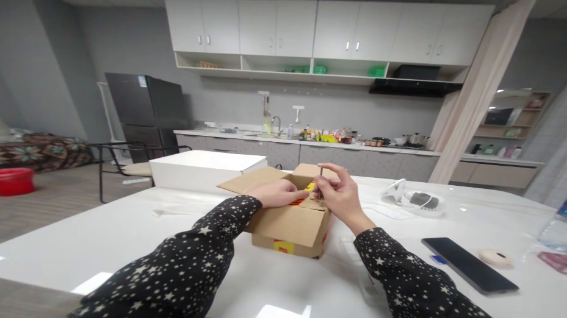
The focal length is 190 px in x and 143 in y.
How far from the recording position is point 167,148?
3017 millimetres

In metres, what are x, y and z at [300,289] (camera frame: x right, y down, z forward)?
(0.026, 0.286, 0.283)

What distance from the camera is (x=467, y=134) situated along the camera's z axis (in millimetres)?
1751

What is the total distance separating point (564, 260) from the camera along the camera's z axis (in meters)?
0.299

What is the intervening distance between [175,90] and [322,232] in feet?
11.154

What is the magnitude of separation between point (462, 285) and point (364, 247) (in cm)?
23.5

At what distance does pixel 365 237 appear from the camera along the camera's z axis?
0.270m

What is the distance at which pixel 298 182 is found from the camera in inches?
21.77

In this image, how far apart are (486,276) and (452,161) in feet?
7.158

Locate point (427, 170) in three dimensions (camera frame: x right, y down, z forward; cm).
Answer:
(178.0, 18.8, 210.9)

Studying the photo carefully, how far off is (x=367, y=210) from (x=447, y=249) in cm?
24.0

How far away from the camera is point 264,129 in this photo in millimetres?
3010

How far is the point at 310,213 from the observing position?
308 millimetres

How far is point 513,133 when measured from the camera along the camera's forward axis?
2.212m

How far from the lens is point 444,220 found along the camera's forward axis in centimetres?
51.7

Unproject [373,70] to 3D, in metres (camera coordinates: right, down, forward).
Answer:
(1.022, -1.309, 2.178)
